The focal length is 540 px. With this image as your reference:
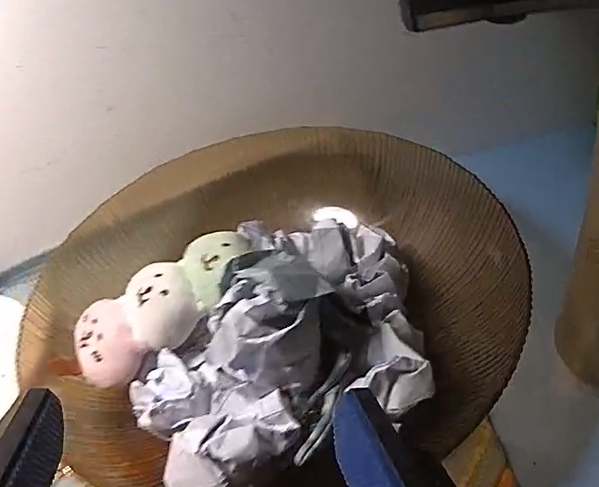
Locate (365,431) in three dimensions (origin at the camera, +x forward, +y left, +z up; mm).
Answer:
(100, -14, -36)

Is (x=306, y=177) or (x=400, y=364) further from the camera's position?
(x=306, y=177)

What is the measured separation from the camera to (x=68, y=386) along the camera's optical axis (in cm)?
26.3

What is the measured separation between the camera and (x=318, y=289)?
9.40 inches

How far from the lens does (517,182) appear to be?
40.4cm

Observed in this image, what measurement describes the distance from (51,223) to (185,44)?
174 millimetres

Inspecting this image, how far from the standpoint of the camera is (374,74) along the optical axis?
380mm

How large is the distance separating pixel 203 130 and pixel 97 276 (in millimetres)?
127

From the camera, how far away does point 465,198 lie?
0.299 meters

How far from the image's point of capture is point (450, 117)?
0.416m

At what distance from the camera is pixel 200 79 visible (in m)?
0.351

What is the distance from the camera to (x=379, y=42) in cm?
36.5

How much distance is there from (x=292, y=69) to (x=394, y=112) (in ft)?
0.294

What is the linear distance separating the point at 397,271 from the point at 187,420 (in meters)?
0.133

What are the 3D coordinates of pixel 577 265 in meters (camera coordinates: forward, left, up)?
(0.249, -0.142, -0.010)

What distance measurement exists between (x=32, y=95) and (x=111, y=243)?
0.117 metres

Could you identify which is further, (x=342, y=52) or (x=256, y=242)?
(x=342, y=52)

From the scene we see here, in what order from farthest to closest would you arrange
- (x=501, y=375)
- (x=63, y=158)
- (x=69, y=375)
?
(x=63, y=158), (x=69, y=375), (x=501, y=375)

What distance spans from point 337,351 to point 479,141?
0.275 m

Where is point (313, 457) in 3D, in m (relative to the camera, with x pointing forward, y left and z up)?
(0.229, -0.009, -0.095)

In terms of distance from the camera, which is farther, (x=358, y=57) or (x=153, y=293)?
(x=358, y=57)

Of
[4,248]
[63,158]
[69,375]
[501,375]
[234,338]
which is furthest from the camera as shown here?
[4,248]

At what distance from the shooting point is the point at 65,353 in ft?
0.919
